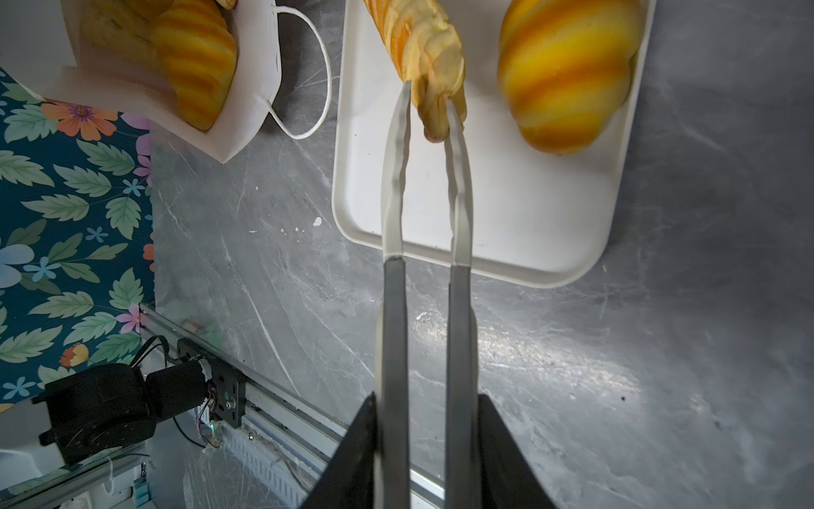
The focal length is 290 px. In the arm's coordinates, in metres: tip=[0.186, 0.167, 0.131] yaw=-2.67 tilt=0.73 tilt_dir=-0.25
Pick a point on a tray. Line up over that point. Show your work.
Tray: pixel (544, 198)
Spot straight below the gripper: (521, 322)
Gap right in the picture ≈ 0.015 m
Gap up in the picture ≈ 0.076 m
Picture right, in the arm's axes = (cos(yaw), sin(yaw)) = (cos(-2.67), sin(-2.67)) = (-0.891, -0.454)
Picture up, in the arm's axes = (-sin(yaw), cos(yaw)) = (0.454, -0.891)
Move = gap right * picture right + gap up * picture up = 0.015 * (-0.891, -0.454) + 0.076 * (0.454, -0.891) = (0.021, -0.075) m
New position = tip + move = (0.186, 0.167) + (0.021, -0.075) = (0.207, 0.092) m
Distance to move = sqrt(0.021^2 + (-0.075)^2) = 0.078 m
Lined up already (within 0.02 m)? 0.078 >= 0.02, so no
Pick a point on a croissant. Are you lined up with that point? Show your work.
Croissant: pixel (433, 69)
Spot straight below the gripper: (521, 322)
Gap right in the picture ≈ -0.015 m
Gap up in the picture ≈ 0.124 m
Picture right, in the arm's axes = (cos(yaw), sin(yaw)) = (cos(-2.67), sin(-2.67)) = (-0.891, -0.454)
Picture up, in the arm's axes = (-sin(yaw), cos(yaw)) = (0.454, -0.891)
Move = gap right * picture right + gap up * picture up = -0.015 * (-0.891, -0.454) + 0.124 * (0.454, -0.891) = (0.070, -0.104) m
New position = tip + move = (0.186, 0.167) + (0.070, -0.104) = (0.256, 0.063) m
Distance to move = sqrt(0.070^2 + (-0.104)^2) = 0.125 m
Lined up (within 0.02 m)? 0.125 >= 0.02, so no
